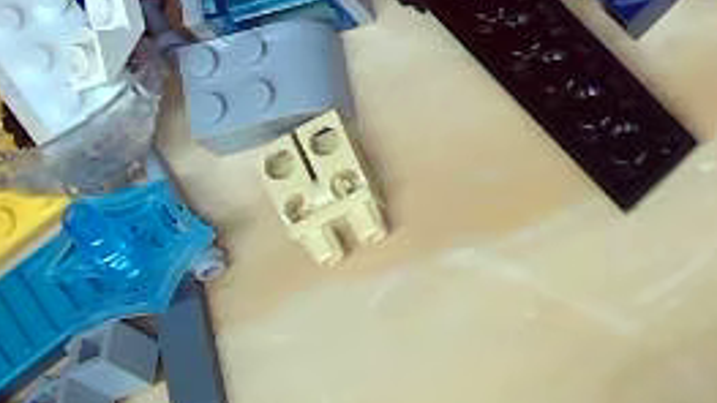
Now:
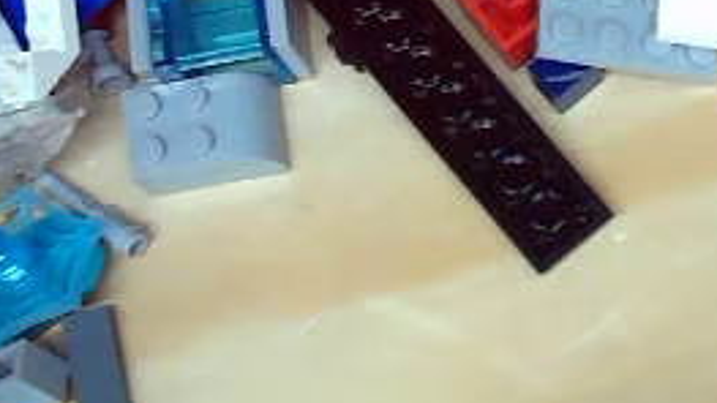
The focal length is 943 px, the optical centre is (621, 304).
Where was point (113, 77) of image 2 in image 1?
[173, 45]
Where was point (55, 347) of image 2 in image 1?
[144, 326]
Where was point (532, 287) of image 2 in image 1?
[618, 227]
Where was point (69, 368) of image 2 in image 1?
[159, 347]
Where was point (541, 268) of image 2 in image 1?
[625, 205]
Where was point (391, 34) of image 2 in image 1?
out of view
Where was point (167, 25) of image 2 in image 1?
out of view
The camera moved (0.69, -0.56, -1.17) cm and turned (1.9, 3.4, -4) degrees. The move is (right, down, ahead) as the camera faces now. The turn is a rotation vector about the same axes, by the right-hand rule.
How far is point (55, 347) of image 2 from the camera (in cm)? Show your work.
Match in image 1: (144, 326)
Lens distortion: small
Without the rotation = (144, 326) rotated by (-1.9, -3.4, 4) degrees = (70, 322)
Parallax in y = 322 − 347 = -25 px
Pixels from centre = 322 − 304 = 18 px
Depth = (focal length × move down − pixels from centre × move ahead) ÷ parallax = (943 × (-0.56) − 18 × (-1.17)) ÷ (-25) = (-528.08 − (-21.06)) ÷ (-25) = -507.02 ÷ (-25) = 20.3 cm
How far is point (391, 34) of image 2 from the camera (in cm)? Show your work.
Match in image 1: out of view, so can't triangulate
Depth by eye ≈ 20.1 cm
